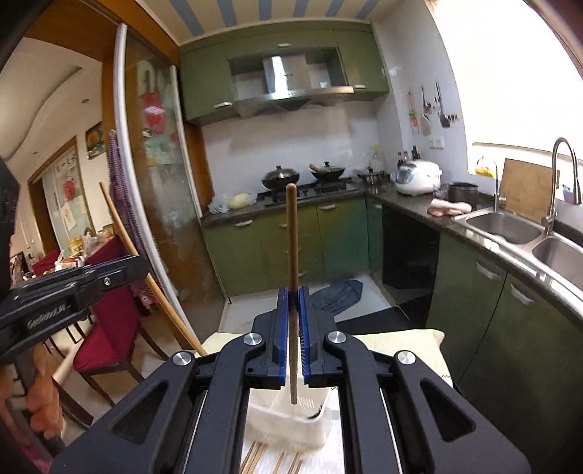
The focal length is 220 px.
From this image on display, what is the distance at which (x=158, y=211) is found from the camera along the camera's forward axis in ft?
3.52

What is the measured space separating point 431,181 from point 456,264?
0.68 m

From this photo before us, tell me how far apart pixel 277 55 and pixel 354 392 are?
213.0 centimetres

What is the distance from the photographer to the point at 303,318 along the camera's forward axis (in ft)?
0.31

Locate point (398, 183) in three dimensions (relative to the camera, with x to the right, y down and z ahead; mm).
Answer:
(718, -375, 1323)

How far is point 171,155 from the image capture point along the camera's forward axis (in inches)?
50.69

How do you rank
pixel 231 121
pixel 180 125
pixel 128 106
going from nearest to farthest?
pixel 128 106 → pixel 180 125 → pixel 231 121

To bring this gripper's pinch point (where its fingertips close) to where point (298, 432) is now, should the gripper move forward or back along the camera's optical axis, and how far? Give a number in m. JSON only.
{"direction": "forward", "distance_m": 0.103}

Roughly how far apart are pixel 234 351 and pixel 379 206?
60.20 inches

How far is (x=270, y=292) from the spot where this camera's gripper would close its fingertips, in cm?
185.1

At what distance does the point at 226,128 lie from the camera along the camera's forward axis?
1892 mm

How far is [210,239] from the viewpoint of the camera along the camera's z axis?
1.69 meters

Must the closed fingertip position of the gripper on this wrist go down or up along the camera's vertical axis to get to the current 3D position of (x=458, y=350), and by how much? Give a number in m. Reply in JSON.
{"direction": "down", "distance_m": 0.469}

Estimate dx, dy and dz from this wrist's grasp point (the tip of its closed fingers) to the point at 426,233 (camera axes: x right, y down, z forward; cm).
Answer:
(66.4, -7.1, 81.9)

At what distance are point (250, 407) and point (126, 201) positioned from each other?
1.20 metres

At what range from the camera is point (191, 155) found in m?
1.64

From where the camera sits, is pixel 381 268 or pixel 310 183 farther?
pixel 310 183

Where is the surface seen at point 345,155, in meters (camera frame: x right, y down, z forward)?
(0.548, -0.844, 2.062)

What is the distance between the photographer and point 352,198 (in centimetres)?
166.6

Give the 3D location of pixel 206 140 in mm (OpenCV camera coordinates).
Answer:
(-808, -967, 1914)

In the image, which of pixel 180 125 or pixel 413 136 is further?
pixel 413 136

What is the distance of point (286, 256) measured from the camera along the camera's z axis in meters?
1.80

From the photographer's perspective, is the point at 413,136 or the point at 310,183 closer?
the point at 413,136

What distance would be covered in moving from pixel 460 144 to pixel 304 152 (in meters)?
1.39

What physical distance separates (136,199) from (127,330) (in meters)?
0.77

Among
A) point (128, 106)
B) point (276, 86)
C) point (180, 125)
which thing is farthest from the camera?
point (276, 86)

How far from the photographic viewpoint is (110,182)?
36.53 inches
